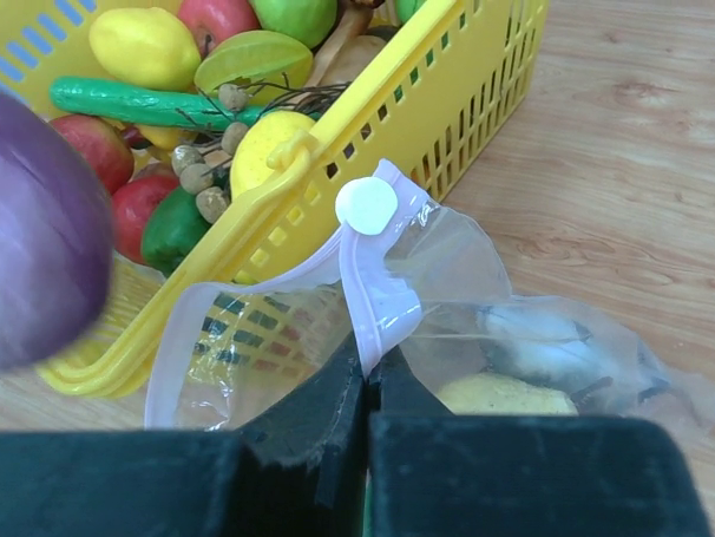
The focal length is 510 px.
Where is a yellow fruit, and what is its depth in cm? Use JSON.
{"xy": [142, 41], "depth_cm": 38.7}
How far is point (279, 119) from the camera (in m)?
0.33
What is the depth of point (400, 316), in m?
0.12
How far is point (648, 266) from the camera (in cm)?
42.8
